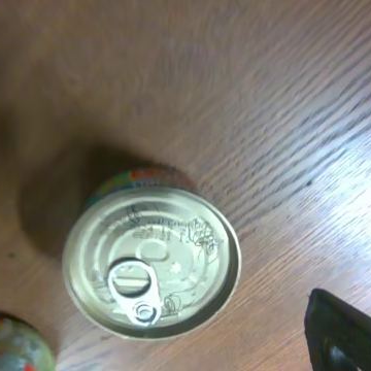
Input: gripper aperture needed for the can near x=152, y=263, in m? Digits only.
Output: 0.072
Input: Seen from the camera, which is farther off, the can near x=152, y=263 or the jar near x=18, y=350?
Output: jar
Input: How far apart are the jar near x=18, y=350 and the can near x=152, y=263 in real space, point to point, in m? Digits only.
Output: 0.094
